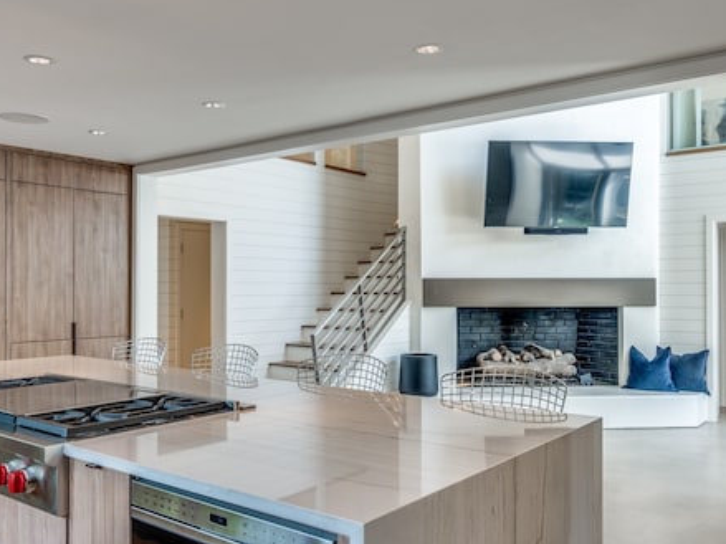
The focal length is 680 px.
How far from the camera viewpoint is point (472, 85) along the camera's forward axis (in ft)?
12.8

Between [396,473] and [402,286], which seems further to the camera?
[402,286]

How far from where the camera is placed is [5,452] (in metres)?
1.96

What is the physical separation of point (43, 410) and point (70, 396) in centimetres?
33

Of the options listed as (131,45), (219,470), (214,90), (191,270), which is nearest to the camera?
(219,470)

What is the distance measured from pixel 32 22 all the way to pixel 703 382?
22.5 ft

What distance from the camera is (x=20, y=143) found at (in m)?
5.21

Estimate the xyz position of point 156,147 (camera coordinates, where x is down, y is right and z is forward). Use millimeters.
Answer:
(-1032, -1719, 5553)

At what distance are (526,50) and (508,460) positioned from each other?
2.23 m

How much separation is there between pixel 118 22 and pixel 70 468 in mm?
1931

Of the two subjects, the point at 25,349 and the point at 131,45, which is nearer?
the point at 131,45

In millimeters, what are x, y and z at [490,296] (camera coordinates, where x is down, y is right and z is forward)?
(265, 1326, 7317)

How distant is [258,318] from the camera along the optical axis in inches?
294

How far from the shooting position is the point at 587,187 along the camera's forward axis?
719 cm

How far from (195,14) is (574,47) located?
5.76 ft

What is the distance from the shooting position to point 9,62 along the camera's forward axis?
3.32m

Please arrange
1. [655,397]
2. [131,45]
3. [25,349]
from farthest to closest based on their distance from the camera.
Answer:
1. [655,397]
2. [25,349]
3. [131,45]

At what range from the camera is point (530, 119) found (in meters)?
7.34

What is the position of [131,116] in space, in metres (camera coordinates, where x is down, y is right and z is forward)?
(-1.05, -1.56, 4.48)

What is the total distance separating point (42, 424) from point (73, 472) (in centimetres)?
24

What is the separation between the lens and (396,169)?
970 centimetres

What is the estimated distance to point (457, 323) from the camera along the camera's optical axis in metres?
7.56

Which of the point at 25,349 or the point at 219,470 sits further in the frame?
the point at 25,349
